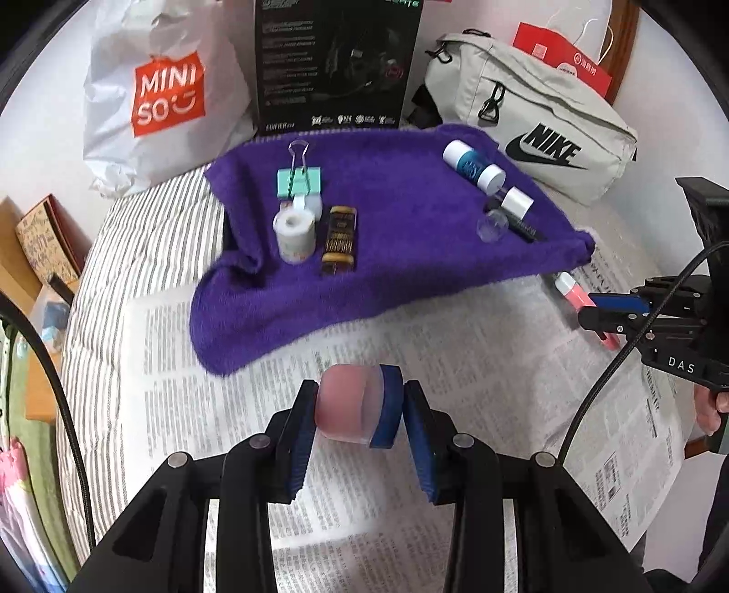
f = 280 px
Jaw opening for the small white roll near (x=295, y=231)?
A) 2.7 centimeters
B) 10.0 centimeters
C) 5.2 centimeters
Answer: A
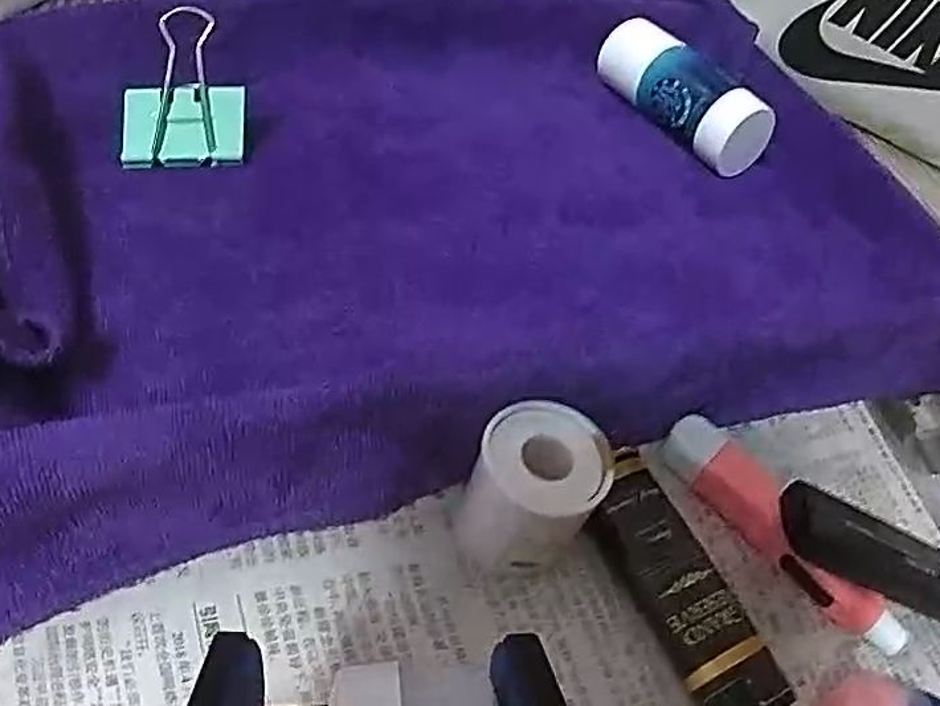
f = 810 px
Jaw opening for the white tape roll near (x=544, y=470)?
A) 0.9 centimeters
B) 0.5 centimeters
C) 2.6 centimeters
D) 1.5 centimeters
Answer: C
